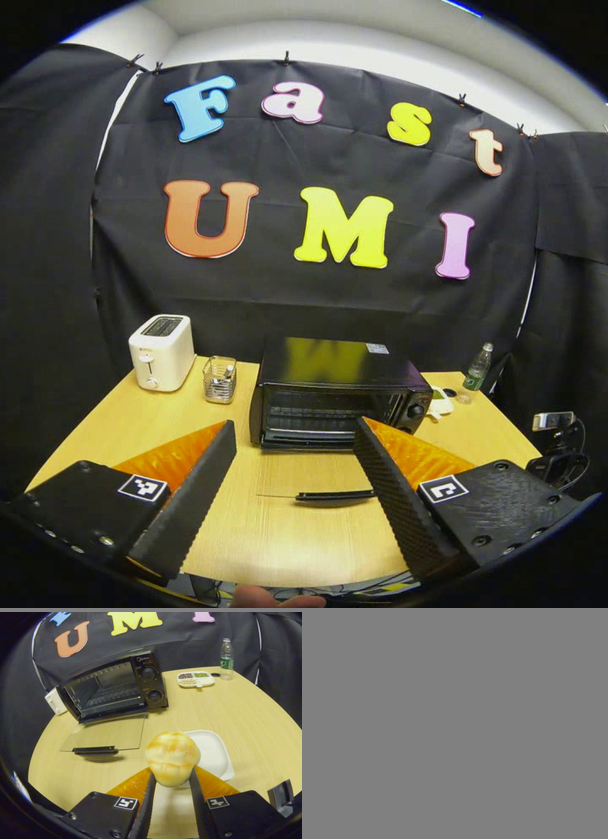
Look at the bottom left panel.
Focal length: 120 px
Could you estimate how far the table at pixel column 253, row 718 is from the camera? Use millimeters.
240 millimeters
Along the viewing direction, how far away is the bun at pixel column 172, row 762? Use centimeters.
12.3 centimeters
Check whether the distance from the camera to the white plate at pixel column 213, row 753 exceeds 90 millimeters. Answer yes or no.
yes
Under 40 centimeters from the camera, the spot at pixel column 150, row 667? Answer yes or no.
yes
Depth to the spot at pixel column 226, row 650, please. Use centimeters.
31.3 centimeters
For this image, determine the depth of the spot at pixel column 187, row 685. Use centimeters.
41.5 centimeters
